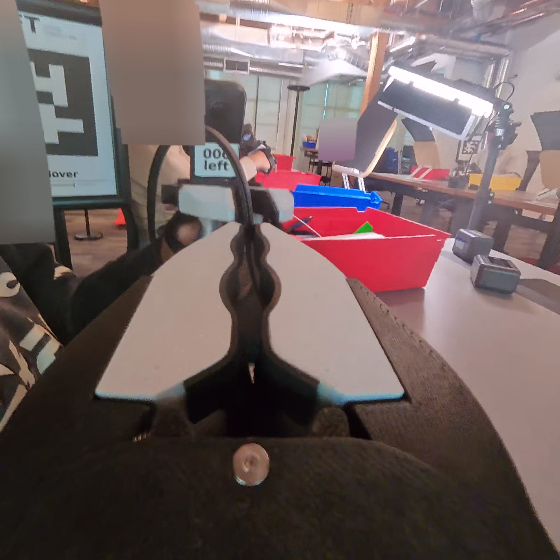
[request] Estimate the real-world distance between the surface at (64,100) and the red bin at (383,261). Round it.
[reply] 56cm
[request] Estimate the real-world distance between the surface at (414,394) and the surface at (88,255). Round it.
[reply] 283cm
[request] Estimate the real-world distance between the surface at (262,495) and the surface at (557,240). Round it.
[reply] 191cm
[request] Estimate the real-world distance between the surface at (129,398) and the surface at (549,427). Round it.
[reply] 40cm
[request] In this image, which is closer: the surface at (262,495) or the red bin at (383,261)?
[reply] The surface at (262,495)
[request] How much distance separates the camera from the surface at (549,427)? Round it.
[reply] 33cm
